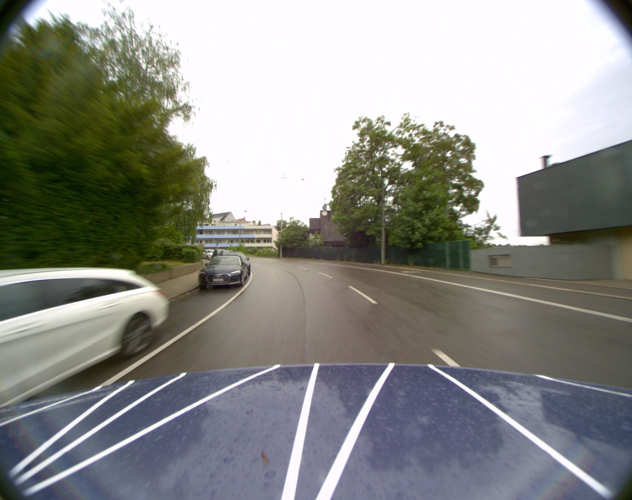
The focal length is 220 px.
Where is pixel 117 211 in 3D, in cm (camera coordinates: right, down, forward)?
(-628, -128, 699)

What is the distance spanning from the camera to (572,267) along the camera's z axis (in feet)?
32.6

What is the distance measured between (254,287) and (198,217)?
32.0 meters

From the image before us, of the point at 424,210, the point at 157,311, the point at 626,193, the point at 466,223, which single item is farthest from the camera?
the point at 466,223

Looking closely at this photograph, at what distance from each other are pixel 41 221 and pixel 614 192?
19559 mm

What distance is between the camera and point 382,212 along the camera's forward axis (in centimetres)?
2115

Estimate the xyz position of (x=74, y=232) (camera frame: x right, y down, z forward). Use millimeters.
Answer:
(-6398, -528, 5845)

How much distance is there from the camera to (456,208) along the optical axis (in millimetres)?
25231

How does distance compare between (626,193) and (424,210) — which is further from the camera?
(424,210)

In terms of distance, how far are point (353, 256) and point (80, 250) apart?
912 inches

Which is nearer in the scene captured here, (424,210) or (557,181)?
(557,181)

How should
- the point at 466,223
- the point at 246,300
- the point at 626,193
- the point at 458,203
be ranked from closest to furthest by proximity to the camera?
1. the point at 246,300
2. the point at 626,193
3. the point at 458,203
4. the point at 466,223

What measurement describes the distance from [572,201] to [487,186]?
11931 mm

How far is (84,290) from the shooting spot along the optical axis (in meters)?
2.98

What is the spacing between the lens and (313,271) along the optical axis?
1752 cm

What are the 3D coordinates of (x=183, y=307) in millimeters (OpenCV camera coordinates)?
(-4237, 1726, 7041)

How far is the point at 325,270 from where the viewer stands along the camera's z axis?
17278 millimetres

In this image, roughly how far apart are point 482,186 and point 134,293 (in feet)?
86.9

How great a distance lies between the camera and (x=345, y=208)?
2284cm

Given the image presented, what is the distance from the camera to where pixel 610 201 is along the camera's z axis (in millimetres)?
9500

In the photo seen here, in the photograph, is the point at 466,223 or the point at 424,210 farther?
the point at 466,223

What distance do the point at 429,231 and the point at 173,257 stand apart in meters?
20.1

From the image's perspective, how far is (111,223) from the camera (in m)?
7.01
